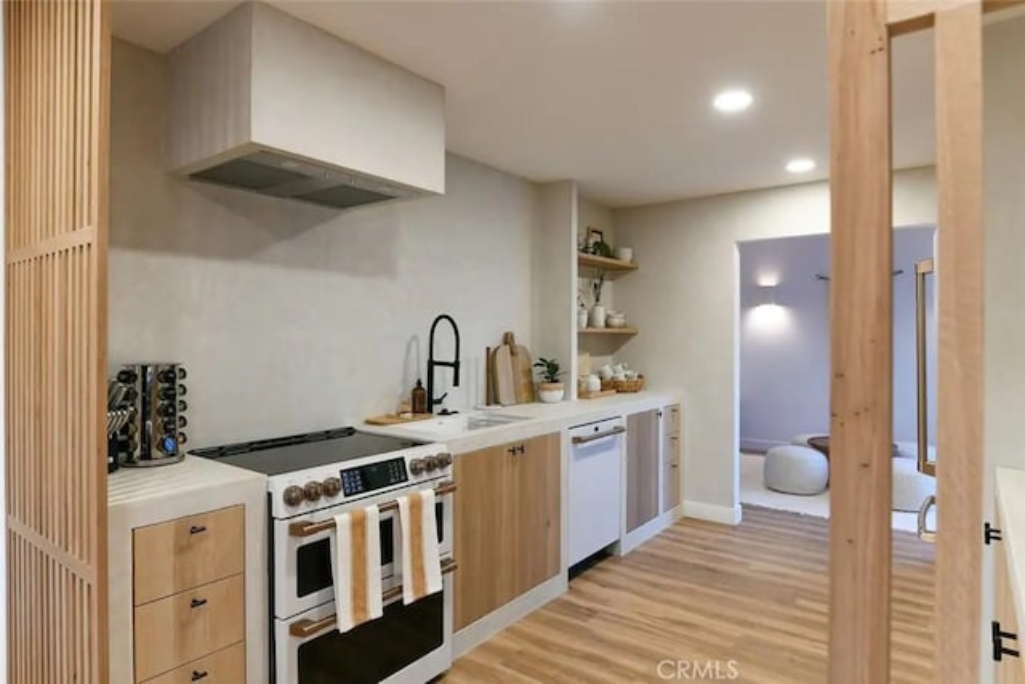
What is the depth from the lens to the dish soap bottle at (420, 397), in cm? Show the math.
Edges: (419, 378), (418, 413)
True span parallel to the image plane: about 18.7 cm
Span in pixels = sqrt((419 - 418)^2 + (413 - 378)^2) = 35 px
Focal length: about 590 px
Distance = focal length * true span / span in pixels = 590 * 18.7 / 35 = 315.2 cm
